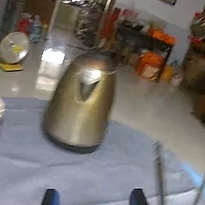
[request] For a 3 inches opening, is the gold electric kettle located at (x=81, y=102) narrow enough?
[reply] no
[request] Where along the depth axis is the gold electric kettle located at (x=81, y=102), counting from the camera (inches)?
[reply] approx. 19.0 inches
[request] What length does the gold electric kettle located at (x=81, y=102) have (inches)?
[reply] approx. 9.0 inches
